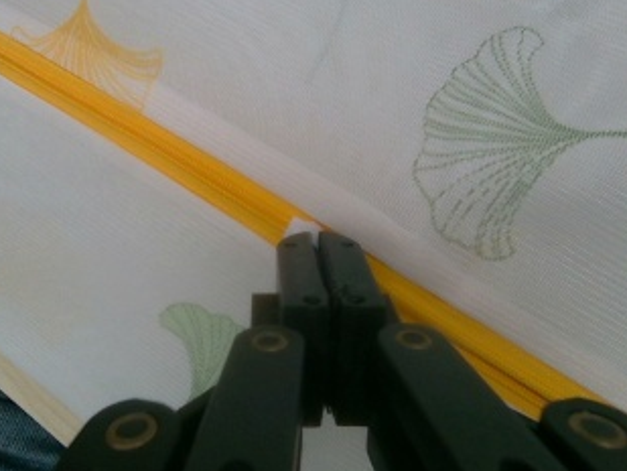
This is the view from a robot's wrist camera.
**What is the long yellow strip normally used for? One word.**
Fastening

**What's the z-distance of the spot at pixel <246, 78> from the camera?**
12.7 centimetres.

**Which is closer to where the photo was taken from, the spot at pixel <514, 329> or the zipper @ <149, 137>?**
The spot at pixel <514, 329>.

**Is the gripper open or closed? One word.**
Closed

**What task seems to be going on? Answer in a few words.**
Pulling a zipper

